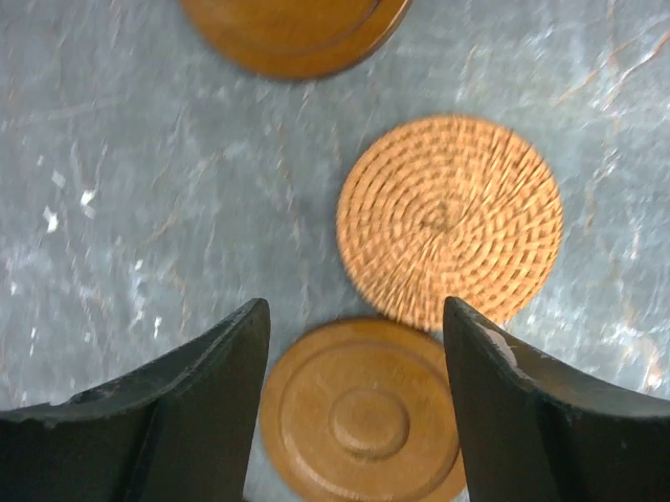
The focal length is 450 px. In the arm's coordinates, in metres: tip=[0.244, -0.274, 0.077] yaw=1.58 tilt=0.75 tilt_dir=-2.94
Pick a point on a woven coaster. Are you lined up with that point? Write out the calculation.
Woven coaster: at (449, 208)
Going straight down, the gripper lands at: (377, 272)
Error right in the image ≈ 0.031 m
Error up in the image ≈ 0.030 m
Image right, in the arm's axes = (cos(yaw), sin(yaw)) = (cos(1.58), sin(1.58)) = (-0.009, 1.000)
Image up, in the arm's axes = (-sin(yaw), cos(yaw)) = (-1.000, -0.009)
Move = error right × image right + error up × image up = 0.031 × (-0.009, 1.000) + 0.030 × (-1.000, -0.009) = (-0.030, 0.031) m
Goal = tip + move = (0.244, -0.274) + (-0.030, 0.031) = (0.214, -0.243) m
Distance to move = √((-0.030)² + 0.031²) = 0.043 m
Lined up (within 0.02 m)? 0.043 ≥ 0.02, so no
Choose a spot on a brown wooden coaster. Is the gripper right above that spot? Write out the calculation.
Brown wooden coaster: at (357, 410)
Going straight down, the gripper lands at: (377, 272)
Error right in the image ≈ -0.010 m
Error up in the image ≈ -0.070 m
Image right, in the arm's axes = (cos(yaw), sin(yaw)) = (cos(1.58), sin(1.58)) = (-0.009, 1.000)
Image up, in the arm's axes = (-sin(yaw), cos(yaw)) = (-1.000, -0.009)
Move = error right × image right + error up × image up = -0.010 × (-0.009, 1.000) + (-0.070) × (-1.000, -0.009) = (0.070, -0.009) m
Goal = tip + move = (0.244, -0.274) + (0.070, -0.009) = (0.314, -0.283) m
Distance to move = √(0.070² + (-0.009)²) = 0.071 m
Lined up (within 0.02 m)? 0.071 ≥ 0.02, so no
